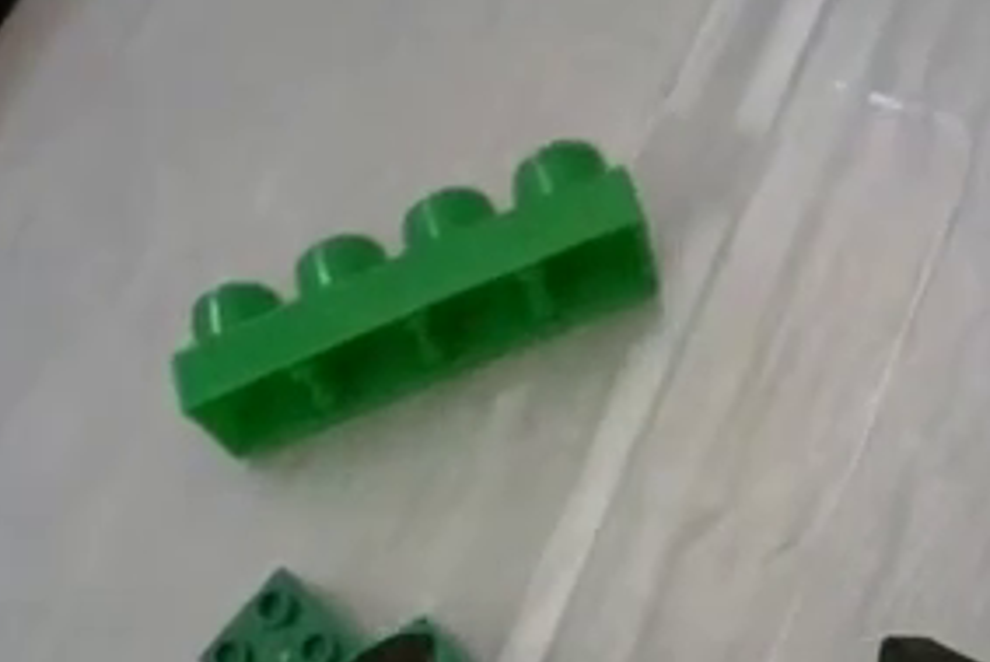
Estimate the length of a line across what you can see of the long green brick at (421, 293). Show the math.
Physical size ≈ 12.6 cm
Endpoints: (175, 392), (639, 206)
Size in pixels = √((639 - 175)² + (392 - 206)²) = 500 px
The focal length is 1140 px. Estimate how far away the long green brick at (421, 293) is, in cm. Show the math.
Depth = focal length · physical size / size in pixels = 1140 · 12.6 / 500 = 28.7 cm
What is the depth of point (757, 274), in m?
0.304
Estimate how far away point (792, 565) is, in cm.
28.2
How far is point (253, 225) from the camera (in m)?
0.340
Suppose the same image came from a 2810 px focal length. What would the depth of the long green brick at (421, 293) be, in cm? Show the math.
Depth = focal length · physical size / size in pixels = 2810 · 12.6 / 500 = 70.8 cm
